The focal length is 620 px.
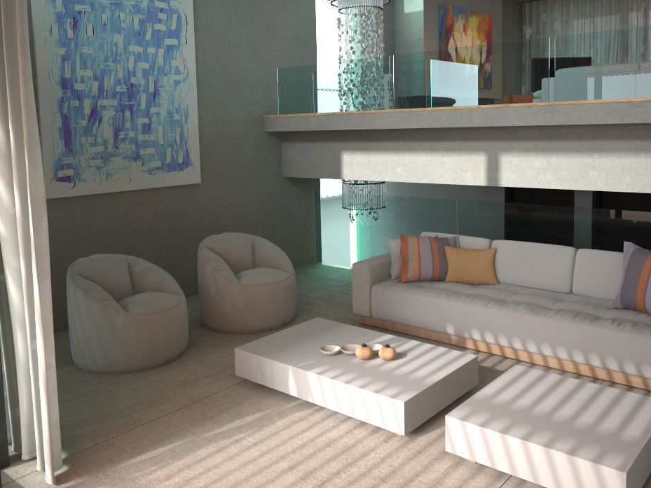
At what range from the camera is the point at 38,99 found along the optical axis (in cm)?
532

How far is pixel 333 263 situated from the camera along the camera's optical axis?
26.6 feet

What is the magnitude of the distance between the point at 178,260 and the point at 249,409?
2921 millimetres

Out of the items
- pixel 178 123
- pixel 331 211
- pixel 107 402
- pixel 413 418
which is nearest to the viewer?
pixel 413 418

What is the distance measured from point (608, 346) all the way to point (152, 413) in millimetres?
3065

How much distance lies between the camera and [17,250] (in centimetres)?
328

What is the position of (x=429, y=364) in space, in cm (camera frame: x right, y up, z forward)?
(68, -78, 412)

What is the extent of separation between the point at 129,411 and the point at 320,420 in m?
1.25

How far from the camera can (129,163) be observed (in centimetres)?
606

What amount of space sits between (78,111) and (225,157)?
182 cm

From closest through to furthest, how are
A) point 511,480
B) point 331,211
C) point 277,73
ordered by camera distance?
point 511,480 < point 277,73 < point 331,211

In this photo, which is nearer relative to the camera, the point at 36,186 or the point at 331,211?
the point at 36,186

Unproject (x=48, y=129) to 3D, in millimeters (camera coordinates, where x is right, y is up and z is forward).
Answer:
(-2453, 1010, 5404)

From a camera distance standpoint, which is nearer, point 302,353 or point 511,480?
point 511,480

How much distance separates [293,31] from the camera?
762 cm

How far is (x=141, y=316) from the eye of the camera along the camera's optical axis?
4.72 metres

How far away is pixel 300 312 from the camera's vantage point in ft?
20.2

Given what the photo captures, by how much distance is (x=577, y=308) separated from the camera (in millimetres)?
4723

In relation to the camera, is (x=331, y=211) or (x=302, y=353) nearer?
(x=302, y=353)

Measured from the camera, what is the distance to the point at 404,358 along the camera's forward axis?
13.9ft

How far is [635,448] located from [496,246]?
2.69 m

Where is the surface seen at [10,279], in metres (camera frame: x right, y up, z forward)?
(-1.68, -0.19, 3.32)

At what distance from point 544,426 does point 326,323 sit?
2092 millimetres
